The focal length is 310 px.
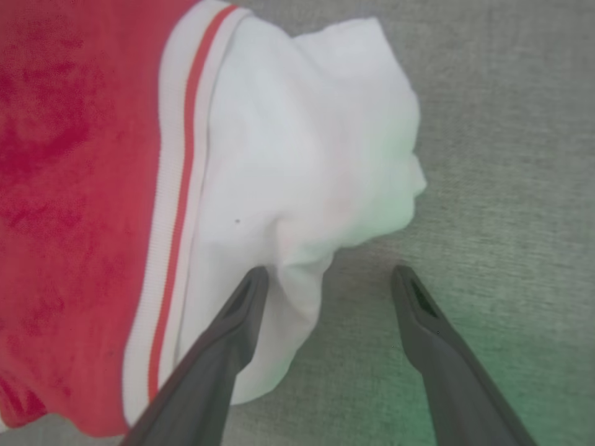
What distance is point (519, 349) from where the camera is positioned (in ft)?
0.304

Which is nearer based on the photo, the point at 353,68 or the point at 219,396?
the point at 219,396

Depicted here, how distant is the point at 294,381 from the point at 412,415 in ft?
0.140

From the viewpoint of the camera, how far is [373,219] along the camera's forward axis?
0.318 feet

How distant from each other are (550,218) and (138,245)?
144 mm

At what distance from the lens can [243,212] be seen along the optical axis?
108 mm

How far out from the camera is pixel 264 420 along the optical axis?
114 millimetres

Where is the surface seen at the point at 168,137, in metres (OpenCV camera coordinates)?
(-0.046, -0.031, 0.112)

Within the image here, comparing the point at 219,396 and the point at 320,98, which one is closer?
the point at 219,396

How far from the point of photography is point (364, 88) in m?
0.101

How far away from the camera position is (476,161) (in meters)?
0.098

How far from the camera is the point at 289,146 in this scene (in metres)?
0.106

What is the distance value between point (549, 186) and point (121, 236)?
15.1 centimetres

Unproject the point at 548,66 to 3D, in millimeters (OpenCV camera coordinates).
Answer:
(88, -55, 98)

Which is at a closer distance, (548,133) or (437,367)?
(437,367)

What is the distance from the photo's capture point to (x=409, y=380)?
10.2 centimetres

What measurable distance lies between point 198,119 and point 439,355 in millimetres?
106

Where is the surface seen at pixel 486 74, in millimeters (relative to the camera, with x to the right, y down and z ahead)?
(67, -53, 102)

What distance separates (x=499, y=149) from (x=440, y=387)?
0.253 ft

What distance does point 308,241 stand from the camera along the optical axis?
101mm

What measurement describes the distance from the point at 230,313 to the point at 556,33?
147 mm
